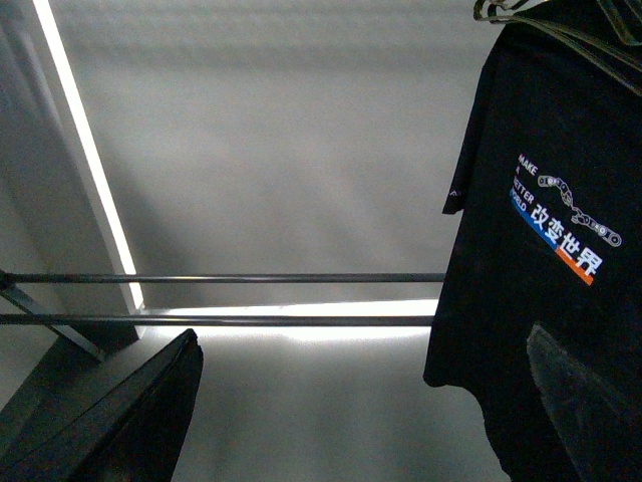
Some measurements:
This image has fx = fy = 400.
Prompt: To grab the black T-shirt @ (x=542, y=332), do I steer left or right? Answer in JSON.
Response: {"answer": "right"}

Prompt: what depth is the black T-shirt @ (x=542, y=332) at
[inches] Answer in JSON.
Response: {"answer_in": 3.7}

